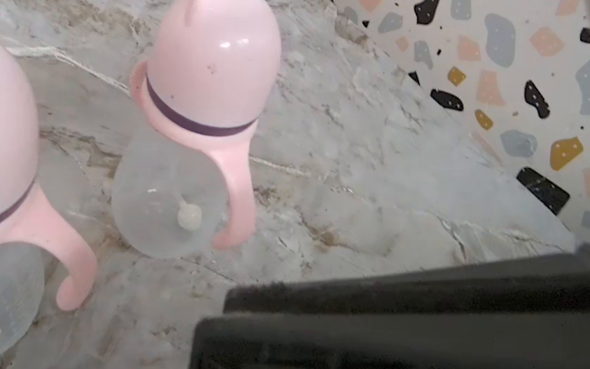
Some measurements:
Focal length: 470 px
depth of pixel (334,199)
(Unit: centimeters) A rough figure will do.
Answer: About 44 cm from the camera.
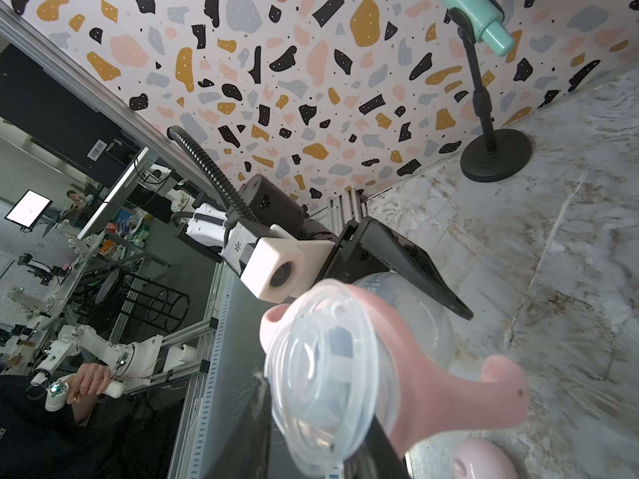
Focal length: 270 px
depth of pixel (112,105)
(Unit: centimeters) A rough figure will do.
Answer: About 53 cm from the camera.
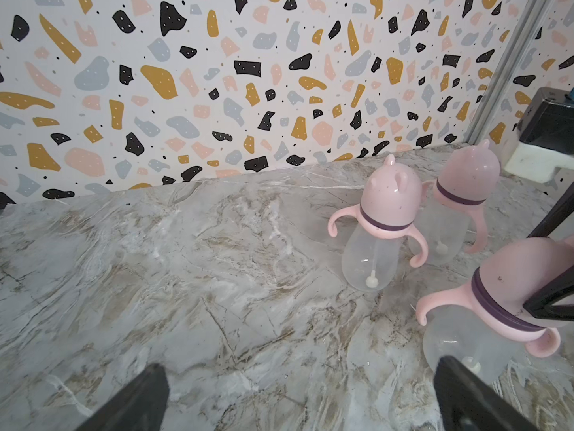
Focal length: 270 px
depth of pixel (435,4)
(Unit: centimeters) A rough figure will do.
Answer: About 55 cm from the camera.
